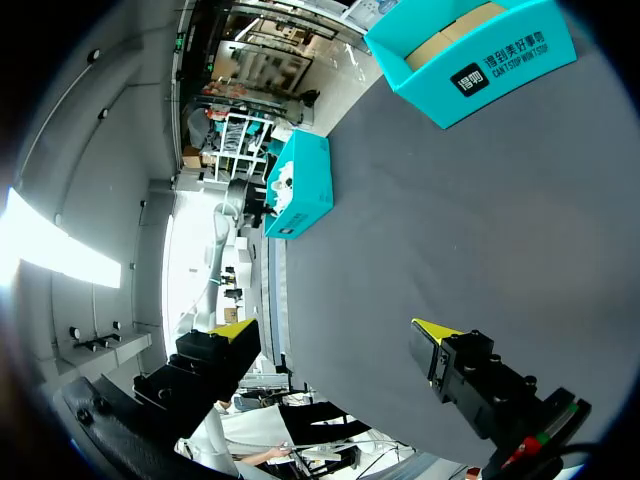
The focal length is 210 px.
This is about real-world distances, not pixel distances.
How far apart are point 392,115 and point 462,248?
1.198 ft

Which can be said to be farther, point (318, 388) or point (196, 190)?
point (196, 190)

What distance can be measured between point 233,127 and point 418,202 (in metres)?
3.702

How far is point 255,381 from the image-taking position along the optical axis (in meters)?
1.829

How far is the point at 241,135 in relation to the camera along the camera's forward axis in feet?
10.199

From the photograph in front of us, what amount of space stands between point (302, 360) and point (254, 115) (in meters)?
3.486

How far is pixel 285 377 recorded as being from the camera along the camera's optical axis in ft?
6.656

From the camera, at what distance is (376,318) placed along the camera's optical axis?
45.6 centimetres

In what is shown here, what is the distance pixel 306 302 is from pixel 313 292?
76 millimetres

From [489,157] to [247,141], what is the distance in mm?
4189

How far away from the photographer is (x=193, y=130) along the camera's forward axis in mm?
2425

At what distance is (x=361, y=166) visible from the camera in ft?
1.773

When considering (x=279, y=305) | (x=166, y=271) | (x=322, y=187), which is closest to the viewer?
(x=322, y=187)

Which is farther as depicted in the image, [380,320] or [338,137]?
[338,137]

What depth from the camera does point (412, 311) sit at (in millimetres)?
372

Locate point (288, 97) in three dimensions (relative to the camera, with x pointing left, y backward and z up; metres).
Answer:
(0.822, -2.917, 2.576)

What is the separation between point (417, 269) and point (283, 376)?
2.339 meters

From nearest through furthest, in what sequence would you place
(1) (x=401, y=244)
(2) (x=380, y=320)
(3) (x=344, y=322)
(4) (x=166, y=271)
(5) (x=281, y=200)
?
(1) (x=401, y=244) → (2) (x=380, y=320) → (3) (x=344, y=322) → (5) (x=281, y=200) → (4) (x=166, y=271)

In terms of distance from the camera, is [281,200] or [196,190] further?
[196,190]

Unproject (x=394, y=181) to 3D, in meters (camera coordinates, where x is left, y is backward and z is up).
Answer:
(-0.129, -0.434, 0.142)

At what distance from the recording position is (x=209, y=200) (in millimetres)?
4472

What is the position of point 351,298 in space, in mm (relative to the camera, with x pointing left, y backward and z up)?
(-41, -545, -139)

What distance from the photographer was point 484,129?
245 mm
